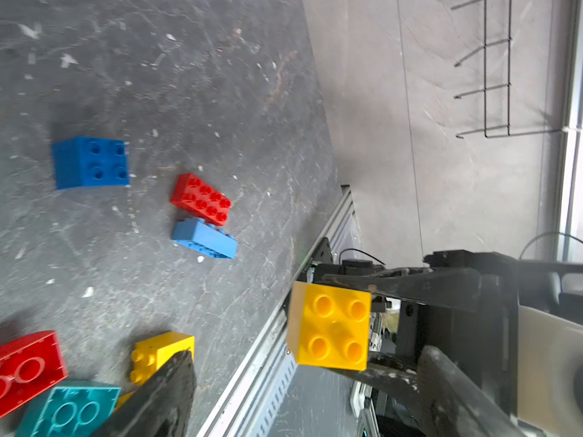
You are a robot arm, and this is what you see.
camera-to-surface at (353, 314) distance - 12.9 centimeters
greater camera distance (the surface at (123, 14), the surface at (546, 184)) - the surface at (546, 184)
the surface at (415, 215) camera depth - 75.4 centimeters
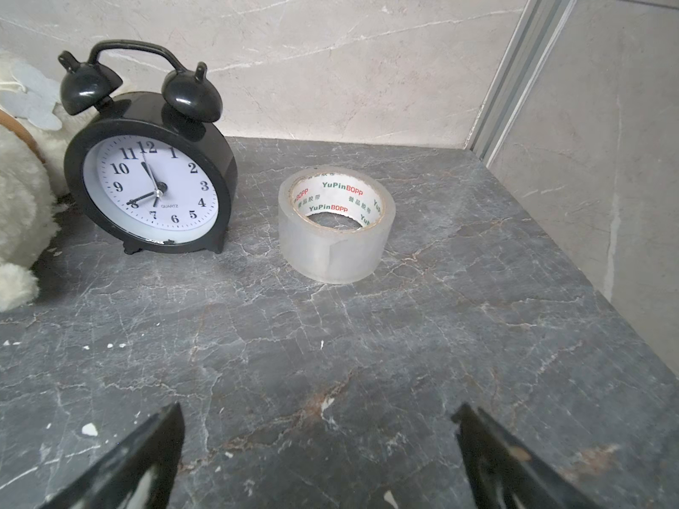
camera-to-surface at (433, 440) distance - 16.9 centimeters
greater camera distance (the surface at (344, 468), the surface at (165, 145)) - the surface at (165, 145)
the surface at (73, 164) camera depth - 17.2 centimeters
